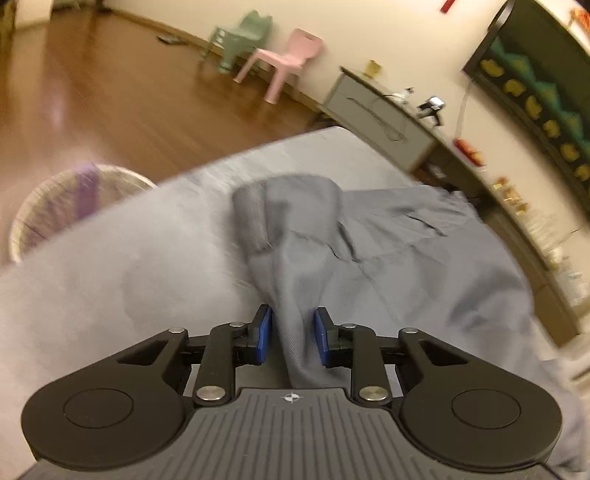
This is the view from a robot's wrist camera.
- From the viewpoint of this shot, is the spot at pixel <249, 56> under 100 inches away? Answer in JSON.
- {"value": true}
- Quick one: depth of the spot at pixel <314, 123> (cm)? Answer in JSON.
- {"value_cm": 162.2}
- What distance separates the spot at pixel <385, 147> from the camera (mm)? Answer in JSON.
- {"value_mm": 1379}
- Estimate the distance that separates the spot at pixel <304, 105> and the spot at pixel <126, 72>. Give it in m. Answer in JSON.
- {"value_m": 1.289}
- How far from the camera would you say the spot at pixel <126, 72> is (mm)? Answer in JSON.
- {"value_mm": 1272}
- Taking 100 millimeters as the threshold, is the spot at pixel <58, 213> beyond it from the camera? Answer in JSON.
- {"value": true}
